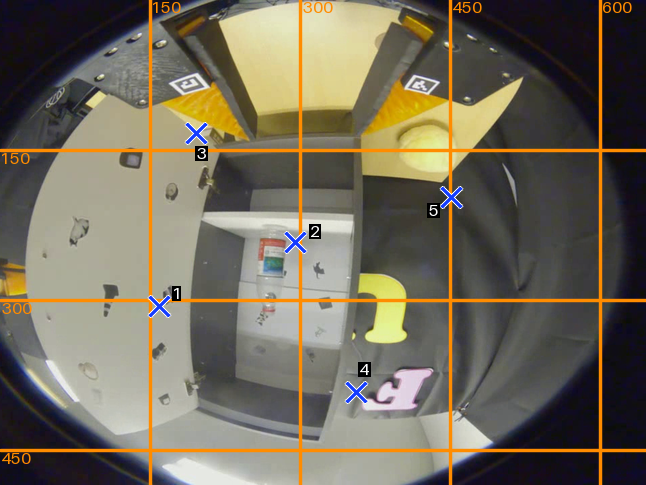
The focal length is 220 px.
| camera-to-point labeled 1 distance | 12.6 in. |
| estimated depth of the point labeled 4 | 31.7 in. |
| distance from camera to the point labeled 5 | 31.7 in. |
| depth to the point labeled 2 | 28.6 in. |
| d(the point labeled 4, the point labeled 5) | 43.9 in. |
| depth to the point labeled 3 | 14.5 in. |
